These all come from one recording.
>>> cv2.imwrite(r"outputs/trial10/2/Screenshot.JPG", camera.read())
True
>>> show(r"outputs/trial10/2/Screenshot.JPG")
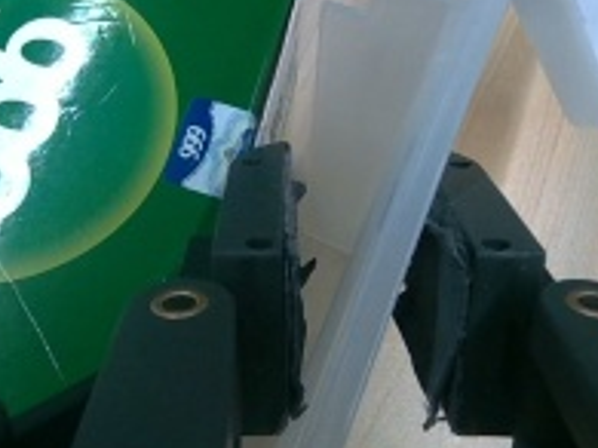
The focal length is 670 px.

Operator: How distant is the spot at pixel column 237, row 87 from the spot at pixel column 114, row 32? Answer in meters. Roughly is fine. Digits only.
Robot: 0.02
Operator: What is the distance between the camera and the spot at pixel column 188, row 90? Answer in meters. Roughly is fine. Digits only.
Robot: 0.11
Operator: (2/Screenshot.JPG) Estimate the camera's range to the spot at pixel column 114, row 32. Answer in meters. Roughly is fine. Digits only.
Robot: 0.11
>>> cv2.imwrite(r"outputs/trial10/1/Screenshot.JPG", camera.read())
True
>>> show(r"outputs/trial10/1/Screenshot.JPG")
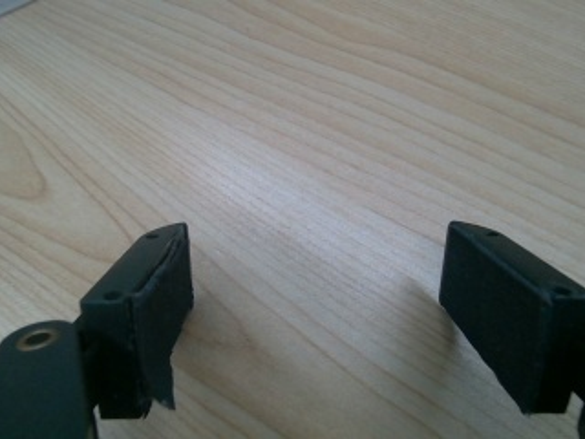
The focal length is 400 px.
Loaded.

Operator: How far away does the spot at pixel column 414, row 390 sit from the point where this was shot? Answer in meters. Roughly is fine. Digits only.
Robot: 0.10
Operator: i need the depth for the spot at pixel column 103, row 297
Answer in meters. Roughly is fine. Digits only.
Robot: 0.06
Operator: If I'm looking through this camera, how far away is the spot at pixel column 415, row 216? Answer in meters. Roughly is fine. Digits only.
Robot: 0.12
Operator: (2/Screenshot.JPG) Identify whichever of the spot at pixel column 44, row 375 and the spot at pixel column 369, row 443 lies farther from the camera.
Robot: spot at pixel column 369, row 443
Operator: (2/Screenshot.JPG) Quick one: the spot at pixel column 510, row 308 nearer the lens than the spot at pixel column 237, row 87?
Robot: yes
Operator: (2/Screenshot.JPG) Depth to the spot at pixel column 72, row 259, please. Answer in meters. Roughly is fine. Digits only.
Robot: 0.09
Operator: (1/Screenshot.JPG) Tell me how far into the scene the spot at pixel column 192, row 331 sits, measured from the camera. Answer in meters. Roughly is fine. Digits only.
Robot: 0.10
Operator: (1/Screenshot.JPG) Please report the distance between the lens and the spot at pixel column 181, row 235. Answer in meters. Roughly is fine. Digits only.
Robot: 0.09
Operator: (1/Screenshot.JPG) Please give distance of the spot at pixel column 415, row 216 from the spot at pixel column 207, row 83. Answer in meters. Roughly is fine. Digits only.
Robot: 0.09
